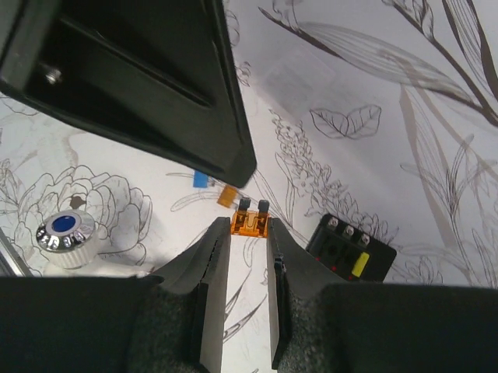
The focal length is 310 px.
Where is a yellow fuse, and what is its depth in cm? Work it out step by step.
Pixel: (363, 258)
Edge pixels: (354, 275), (366, 252)
Span in the image = sqrt((366 - 354)**2 + (275 - 252)**2) = 26 px
Real span ~ 2.0 cm
Depth = focal length * real span / span in the image = 310 * 2.0 / 26 = 23.8 cm
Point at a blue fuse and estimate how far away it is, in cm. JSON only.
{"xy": [198, 182], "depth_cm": 28.2}
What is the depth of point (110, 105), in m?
0.09
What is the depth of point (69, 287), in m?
0.03
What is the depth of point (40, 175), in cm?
29.5
